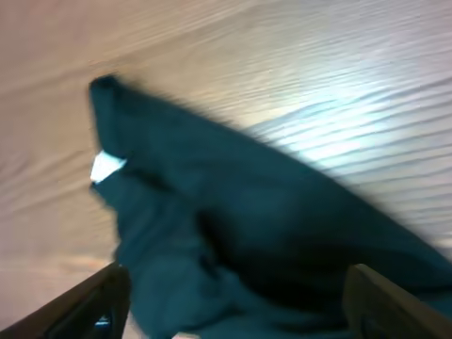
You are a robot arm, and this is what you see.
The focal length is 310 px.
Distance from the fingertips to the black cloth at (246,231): 7.4 in.
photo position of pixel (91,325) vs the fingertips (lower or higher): Lower.
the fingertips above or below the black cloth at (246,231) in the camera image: Below.
